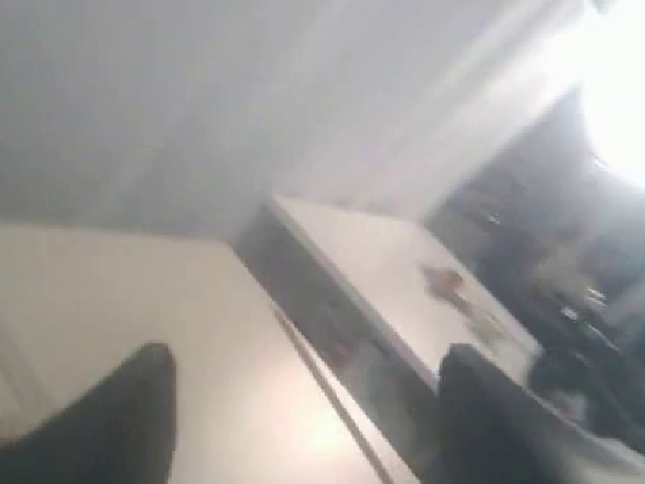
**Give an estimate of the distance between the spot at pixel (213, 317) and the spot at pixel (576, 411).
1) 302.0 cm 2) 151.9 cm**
2

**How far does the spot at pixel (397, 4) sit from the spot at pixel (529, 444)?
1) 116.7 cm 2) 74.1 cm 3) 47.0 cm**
1

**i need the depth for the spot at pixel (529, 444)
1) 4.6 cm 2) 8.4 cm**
2

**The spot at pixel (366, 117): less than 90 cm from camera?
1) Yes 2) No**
2

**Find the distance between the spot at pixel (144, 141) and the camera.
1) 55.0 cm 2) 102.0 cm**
2

